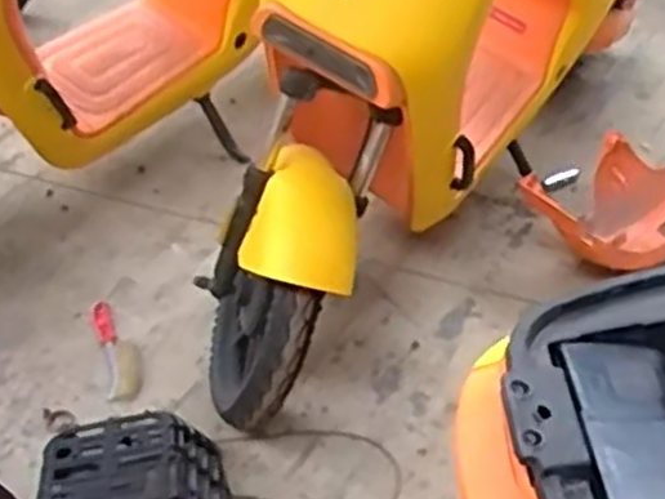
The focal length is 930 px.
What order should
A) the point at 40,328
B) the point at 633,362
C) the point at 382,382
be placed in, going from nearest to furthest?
the point at 633,362 → the point at 382,382 → the point at 40,328

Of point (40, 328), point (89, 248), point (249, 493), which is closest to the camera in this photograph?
point (249, 493)

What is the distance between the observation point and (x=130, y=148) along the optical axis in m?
1.970

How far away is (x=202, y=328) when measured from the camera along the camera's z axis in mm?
1592

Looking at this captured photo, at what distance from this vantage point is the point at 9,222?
6.235 ft

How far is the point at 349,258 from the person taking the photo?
122.0 cm

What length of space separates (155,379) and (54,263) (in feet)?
1.320

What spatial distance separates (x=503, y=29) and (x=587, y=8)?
190mm

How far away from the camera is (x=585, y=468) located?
581 millimetres

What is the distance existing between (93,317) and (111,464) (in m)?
0.438

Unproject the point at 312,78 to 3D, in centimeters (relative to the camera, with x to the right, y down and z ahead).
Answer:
(-2.6, -22.6, 123.9)

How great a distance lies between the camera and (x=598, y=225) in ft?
5.678

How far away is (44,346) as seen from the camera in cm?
159.5

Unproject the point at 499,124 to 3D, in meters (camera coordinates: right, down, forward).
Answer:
(0.292, -0.219, 1.641)

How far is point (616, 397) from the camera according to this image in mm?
643

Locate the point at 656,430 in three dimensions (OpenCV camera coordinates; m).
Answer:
(0.219, 0.122, 0.627)

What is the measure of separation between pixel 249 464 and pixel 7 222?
33.38 inches

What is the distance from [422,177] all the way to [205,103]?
30.93 inches

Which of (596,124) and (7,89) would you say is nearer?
(7,89)

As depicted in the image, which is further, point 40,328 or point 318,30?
point 40,328

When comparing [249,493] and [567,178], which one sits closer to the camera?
[249,493]

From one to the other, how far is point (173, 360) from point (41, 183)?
65.4cm

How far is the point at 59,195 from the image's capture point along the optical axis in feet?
6.440
